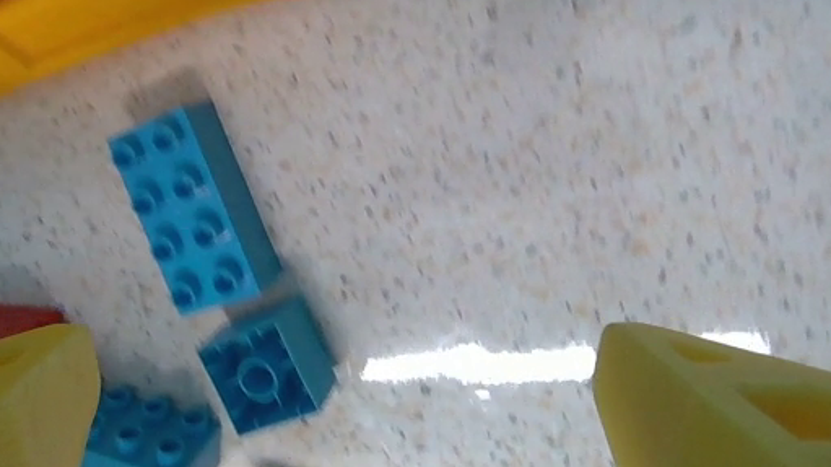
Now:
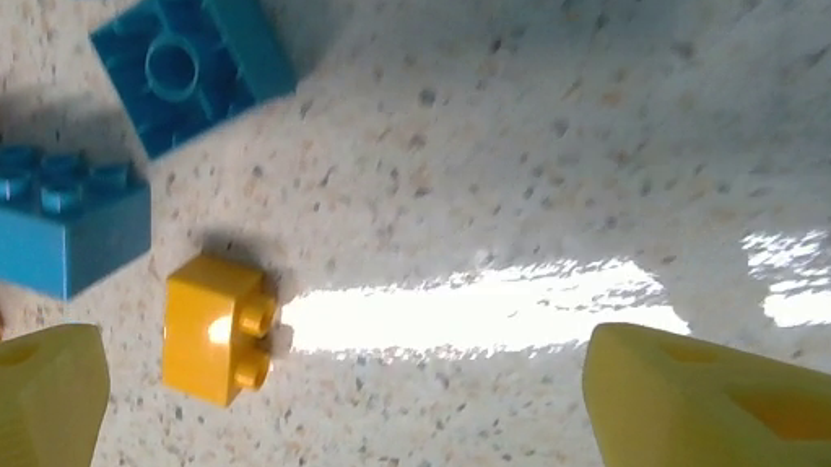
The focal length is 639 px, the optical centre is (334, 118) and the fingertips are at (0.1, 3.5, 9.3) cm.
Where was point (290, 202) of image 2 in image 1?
[327, 444]
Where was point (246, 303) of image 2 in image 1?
out of view
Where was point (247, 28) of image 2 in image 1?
[307, 352]
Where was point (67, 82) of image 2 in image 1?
[158, 343]
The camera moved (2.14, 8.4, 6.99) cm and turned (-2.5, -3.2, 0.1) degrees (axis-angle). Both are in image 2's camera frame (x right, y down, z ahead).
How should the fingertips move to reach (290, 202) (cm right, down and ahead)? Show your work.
Match in image 1: (327, 444)
Lens distortion: small
Without the rotation = (327, 444) rotated by (2.5, 3.2, -0.1) degrees = (363, 410)
Shift in y = 410 - 202 = 208 px
Pixels from centre = 410 - 118 = 292 px
Depth = (focal length · move down - pixels from centre · move ahead) / shift = (639 · 8.4 - 292 · 6.99) / 208 = (5367.6 - 2041.08) / 208 = 3326.52 / 208 = 16.0 cm
Right of the camera = (x - centre x) · depth / focal length = (290 - 334) · 16.0 / 639 = -1.1 cm
Down from the camera = (y - centre y) · depth / focal length = (202 - 118) · 16.0 / 639 = 2.1 cm
From the fingertips = (right, down, depth) - fingertips = (-1.1, 2.1, 16.0) - (0.1, 3.5, 9.3) = (-1.2, -1.4, 6.7) cm
Between the fingers? no
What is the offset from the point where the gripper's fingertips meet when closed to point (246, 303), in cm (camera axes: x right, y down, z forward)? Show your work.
Match in image 1: out of view, so can't triangulate
Estimated depth ≈ 15.4 cm
Right of the camera = (x - centre x) · depth / focal length = (246 - 334) · 15.4 / 639 = -2.1 cm
Down from the camera = (y - centre y) · depth / focal length = (303 - 118) · 15.4 / 639 = 4.5 cm
From the fingertips = (right, down, depth) - fingertips = (-2.1, 4.5, 15.4) - (0.1, 3.5, 9.3) = (-2.2, 1.0, 6.1) cm
Between the fingers? no
